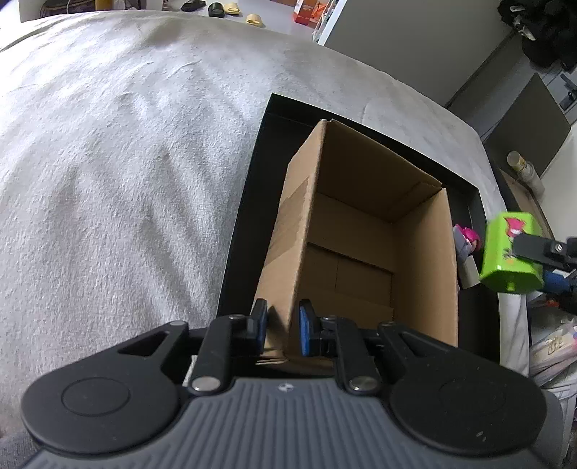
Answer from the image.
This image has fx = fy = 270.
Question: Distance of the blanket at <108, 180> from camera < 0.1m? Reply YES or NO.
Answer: NO

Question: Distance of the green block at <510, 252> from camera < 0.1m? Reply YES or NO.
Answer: NO

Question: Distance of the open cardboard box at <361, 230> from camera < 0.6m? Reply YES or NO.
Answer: YES

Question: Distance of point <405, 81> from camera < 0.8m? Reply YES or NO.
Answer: NO

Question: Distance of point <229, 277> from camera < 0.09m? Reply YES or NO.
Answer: NO

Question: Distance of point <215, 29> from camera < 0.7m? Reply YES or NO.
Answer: YES

